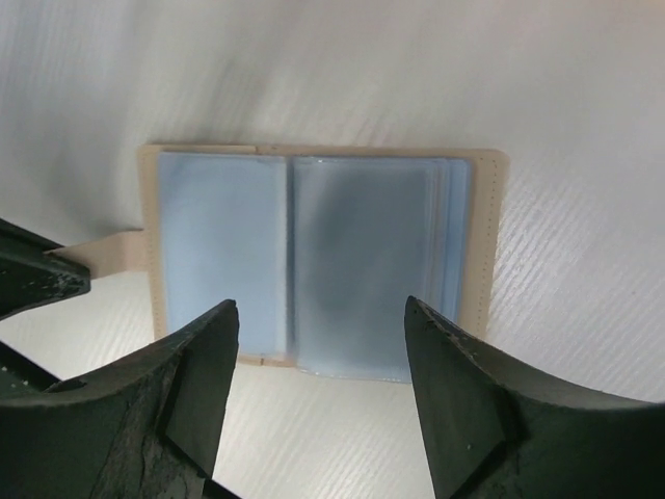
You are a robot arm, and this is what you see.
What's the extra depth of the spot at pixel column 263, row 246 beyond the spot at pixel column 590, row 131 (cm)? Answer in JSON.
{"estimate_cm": 3.7}
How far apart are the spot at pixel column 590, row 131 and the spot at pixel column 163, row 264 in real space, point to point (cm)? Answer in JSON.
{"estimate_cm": 19.2}
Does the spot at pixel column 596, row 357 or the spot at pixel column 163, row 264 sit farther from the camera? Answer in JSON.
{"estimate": "spot at pixel column 163, row 264"}
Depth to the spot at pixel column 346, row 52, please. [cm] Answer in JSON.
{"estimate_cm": 16.1}
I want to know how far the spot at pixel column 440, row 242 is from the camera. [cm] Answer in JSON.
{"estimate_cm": 16.9}
